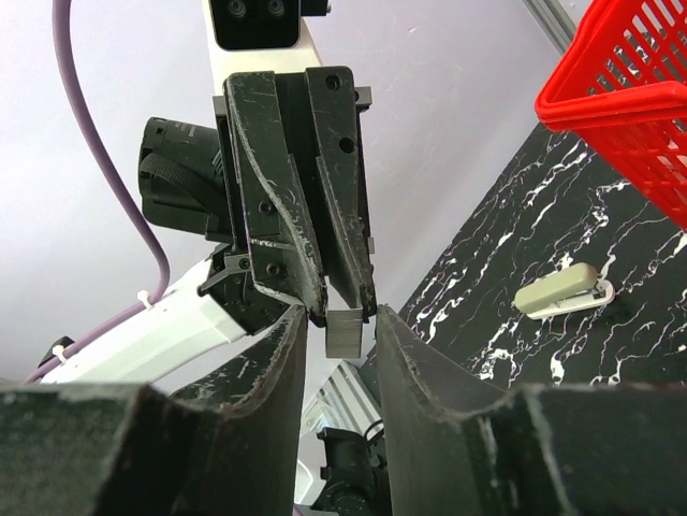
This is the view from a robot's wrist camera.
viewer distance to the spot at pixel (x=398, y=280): 80 centimetres
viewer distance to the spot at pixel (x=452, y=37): 70 centimetres
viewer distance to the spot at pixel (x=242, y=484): 6 centimetres
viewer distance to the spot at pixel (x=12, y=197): 60 centimetres
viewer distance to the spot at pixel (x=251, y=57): 21 centimetres
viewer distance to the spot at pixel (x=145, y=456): 4 centimetres
